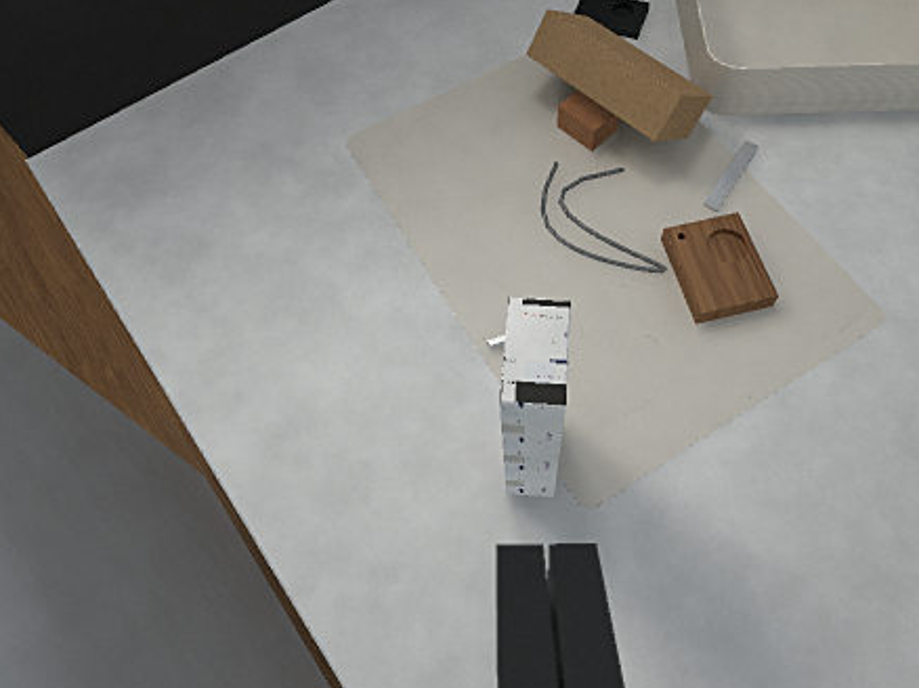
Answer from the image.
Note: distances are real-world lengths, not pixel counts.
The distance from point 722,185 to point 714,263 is 9.2 cm.
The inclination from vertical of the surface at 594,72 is 38 degrees.
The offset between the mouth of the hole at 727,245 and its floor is 0.6 cm.
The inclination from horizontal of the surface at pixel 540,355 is 0 degrees.
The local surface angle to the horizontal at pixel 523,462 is 90 degrees.
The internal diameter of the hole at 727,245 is 3.3 cm.
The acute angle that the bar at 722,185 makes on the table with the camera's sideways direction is 55 degrees.
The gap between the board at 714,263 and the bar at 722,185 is 1.4 cm.
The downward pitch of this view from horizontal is 65 degrees.
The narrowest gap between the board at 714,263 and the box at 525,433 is 13.6 cm.
